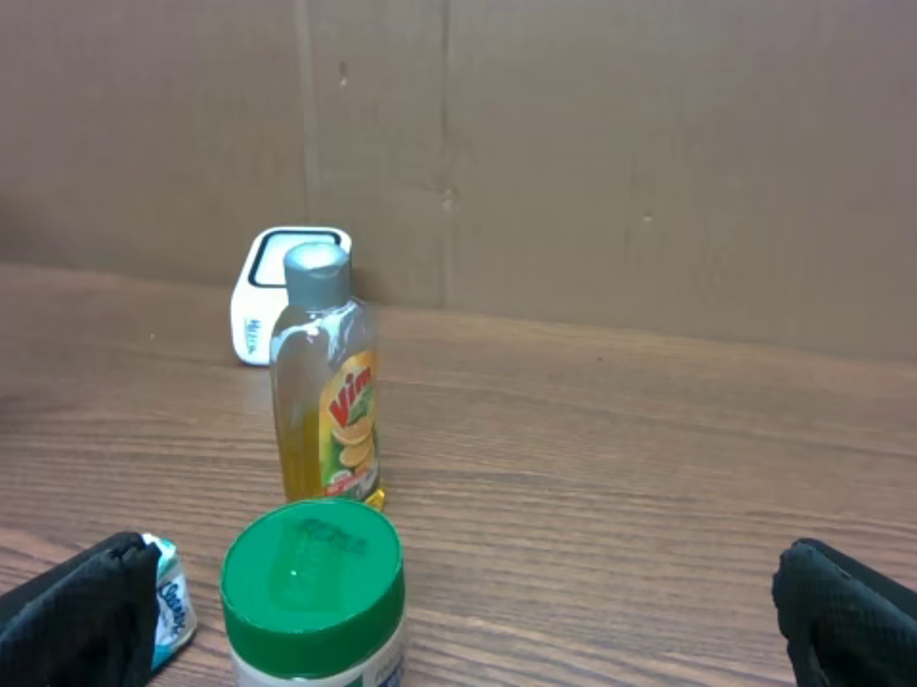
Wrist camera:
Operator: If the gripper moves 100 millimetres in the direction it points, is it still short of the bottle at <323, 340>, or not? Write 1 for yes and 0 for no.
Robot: 1
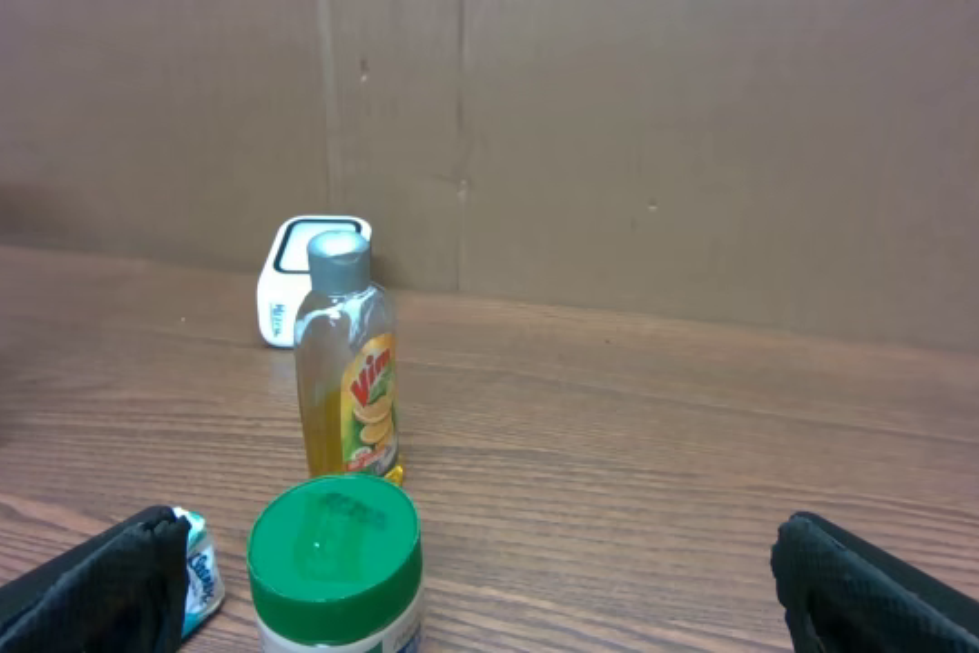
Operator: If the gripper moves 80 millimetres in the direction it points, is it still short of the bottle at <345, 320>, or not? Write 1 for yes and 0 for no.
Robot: 1
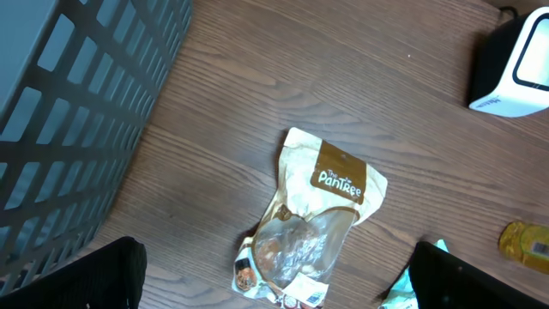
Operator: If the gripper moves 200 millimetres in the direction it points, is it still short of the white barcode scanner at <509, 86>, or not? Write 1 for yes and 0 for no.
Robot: 1
